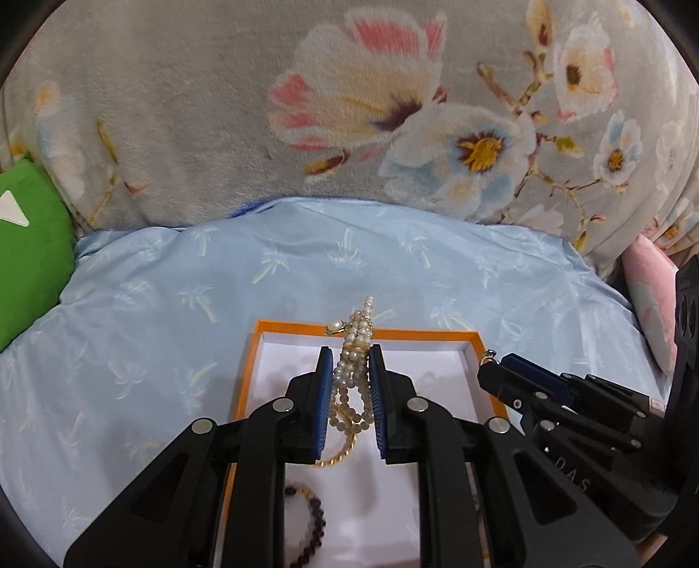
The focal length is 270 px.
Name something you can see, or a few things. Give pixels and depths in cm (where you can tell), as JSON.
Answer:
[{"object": "orange-rimmed white box", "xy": [306, 328], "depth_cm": 22.4}, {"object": "multi-strand pearl bracelet", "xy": [355, 376]}, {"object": "light blue cloth", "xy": [175, 284], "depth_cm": 24.3}, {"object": "dark bead bracelet", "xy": [316, 515]}, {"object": "grey floral blanket", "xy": [219, 109], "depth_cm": 21.9}]

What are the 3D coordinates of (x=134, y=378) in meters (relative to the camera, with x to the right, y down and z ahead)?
(-0.195, 0.086, 0.175)

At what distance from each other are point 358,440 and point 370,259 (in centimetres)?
18.7

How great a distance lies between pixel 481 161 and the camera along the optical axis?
29.9 cm

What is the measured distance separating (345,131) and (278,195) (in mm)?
121

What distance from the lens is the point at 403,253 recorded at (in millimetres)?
307

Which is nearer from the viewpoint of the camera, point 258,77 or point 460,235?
point 258,77

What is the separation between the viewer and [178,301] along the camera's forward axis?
232mm

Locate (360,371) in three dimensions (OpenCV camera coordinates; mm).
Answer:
(6, 43, 129)

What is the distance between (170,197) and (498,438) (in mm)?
390

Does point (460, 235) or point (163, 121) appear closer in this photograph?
point (163, 121)

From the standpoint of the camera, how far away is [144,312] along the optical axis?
21.4cm

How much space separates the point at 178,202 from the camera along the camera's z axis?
29.1 cm

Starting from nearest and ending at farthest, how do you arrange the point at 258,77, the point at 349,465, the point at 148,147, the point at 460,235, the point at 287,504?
the point at 287,504
the point at 349,465
the point at 258,77
the point at 148,147
the point at 460,235

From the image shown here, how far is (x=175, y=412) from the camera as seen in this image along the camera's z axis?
167 millimetres

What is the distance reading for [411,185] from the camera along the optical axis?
1.097 feet

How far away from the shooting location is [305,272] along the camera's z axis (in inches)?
11.14

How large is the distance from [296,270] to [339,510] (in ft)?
0.76
